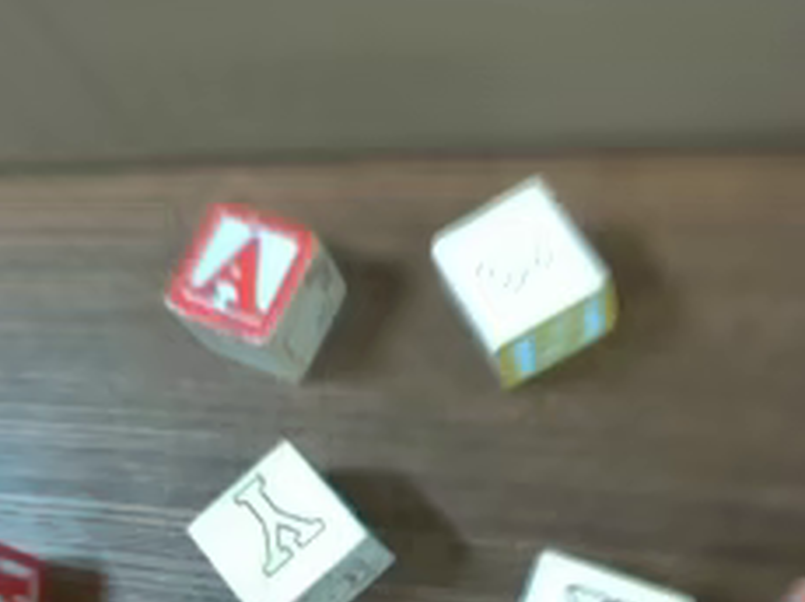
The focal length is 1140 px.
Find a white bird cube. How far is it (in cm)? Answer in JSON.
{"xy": [299, 558], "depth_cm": 24.2}
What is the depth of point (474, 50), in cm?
26.5
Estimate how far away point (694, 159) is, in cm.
28.6
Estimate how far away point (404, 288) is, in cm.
29.2
